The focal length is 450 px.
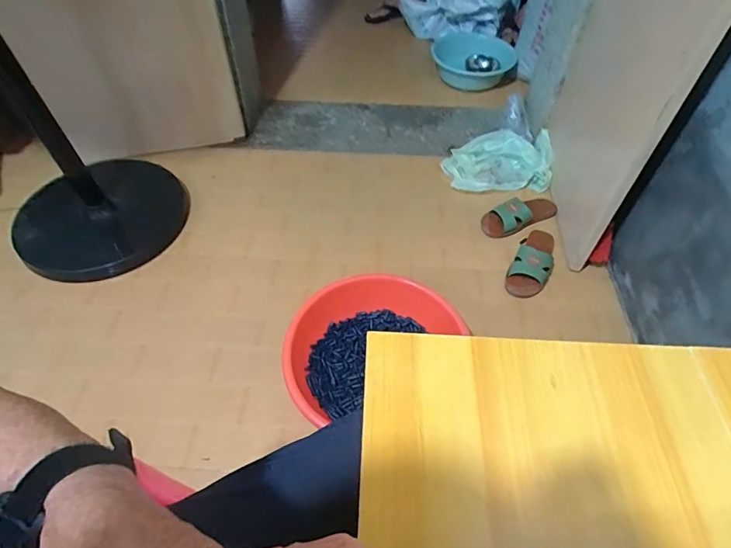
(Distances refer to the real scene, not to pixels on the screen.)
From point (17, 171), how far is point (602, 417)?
1478mm

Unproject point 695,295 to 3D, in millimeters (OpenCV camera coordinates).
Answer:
(598, 39, 809)

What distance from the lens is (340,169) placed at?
1294mm

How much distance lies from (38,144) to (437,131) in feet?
3.782

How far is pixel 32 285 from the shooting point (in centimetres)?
104.8

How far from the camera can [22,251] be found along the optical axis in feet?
3.350

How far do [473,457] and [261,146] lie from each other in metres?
1.209

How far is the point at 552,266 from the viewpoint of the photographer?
1056 mm

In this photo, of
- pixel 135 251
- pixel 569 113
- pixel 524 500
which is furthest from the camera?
pixel 569 113

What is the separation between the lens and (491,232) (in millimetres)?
1167

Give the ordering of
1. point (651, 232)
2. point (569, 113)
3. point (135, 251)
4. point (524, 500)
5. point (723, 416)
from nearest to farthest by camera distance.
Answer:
point (524, 500)
point (723, 416)
point (651, 232)
point (135, 251)
point (569, 113)

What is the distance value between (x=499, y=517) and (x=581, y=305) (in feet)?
2.621

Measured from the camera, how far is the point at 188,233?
3.708 ft

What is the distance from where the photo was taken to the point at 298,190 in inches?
50.37

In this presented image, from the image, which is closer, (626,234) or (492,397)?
(492,397)

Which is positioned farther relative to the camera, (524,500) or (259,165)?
(259,165)

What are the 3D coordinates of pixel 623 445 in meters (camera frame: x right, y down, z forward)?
(0.208, 0.138, 0.360)

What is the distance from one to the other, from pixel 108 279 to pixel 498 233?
3.163 ft

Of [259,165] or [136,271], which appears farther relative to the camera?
[259,165]

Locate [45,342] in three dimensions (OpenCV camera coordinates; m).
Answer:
(-0.696, 0.149, 0.971)

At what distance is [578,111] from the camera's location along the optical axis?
48.31 inches

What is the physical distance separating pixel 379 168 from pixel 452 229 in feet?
0.901

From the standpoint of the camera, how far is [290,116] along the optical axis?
140.0cm
